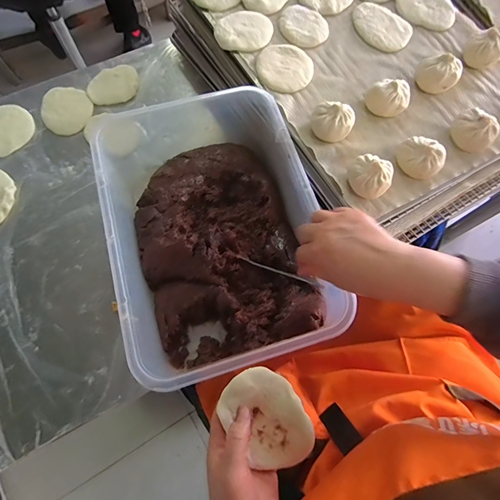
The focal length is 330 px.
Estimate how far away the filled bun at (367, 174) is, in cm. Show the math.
Endpoints: (347, 174), (393, 174)
Actual size ≈ 6.3 cm
Apparent size = 393 - 347 = 46 px
Distance from the camera = focal length × actual size / apparent size = 330 × 6.3 / 46 = 45.2 cm
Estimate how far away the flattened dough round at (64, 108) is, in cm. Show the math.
Endpoints: (40, 111), (93, 111)
Actual size ≈ 9.8 cm
Apparent size = 93 - 40 = 53 px
Distance from the camera = focal length × actual size / apparent size = 330 × 9.8 / 53 = 61.0 cm
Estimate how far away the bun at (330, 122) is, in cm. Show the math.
Endpoints: (310, 121), (355, 121)
Actual size ≈ 6.4 cm
Apparent size = 355 - 310 = 45 px
Distance from the camera = focal length × actual size / apparent size = 330 × 6.4 / 45 = 46.9 cm
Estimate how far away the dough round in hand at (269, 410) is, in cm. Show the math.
Endpoints: (236, 374), (296, 465)
Actual size ≈ 10.9 cm
Apparent size = √((296 - 236)² + (465 - 374)²) = 109 px
Distance from the camera = focal length × actual size / apparent size = 330 × 10.9 / 109 = 33.0 cm
